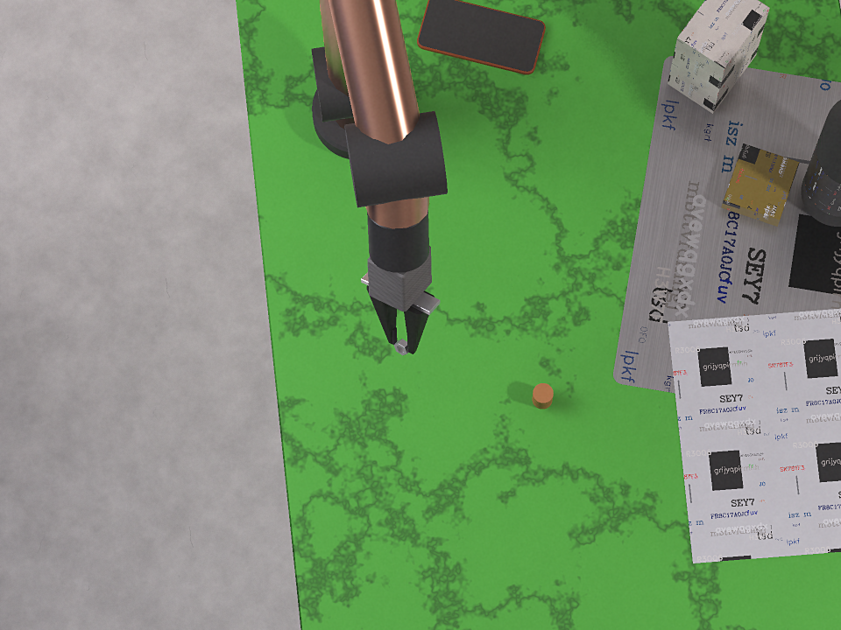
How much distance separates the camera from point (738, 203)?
3.495 m

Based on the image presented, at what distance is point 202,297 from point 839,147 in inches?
53.72

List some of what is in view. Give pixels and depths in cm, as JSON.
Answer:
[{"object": "cylinder", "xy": [542, 395], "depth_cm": 343.0}]

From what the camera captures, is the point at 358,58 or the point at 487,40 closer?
the point at 358,58

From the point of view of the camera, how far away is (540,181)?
3.535 m

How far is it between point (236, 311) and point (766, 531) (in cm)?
120.6

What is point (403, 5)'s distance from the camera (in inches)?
141.69

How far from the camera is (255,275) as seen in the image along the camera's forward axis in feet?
14.382

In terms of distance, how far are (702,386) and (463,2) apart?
0.568 metres

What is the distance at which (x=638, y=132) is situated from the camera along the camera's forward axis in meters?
3.551

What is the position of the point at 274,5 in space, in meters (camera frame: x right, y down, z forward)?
(-0.182, -0.386, 3.600)

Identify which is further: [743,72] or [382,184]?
[743,72]

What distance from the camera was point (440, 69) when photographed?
140.77 inches

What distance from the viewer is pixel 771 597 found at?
339.4cm

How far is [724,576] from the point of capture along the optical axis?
3401mm

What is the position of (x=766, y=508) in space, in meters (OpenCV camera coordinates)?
(0.410, 0.230, 3.422)

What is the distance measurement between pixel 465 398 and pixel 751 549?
1.259 feet
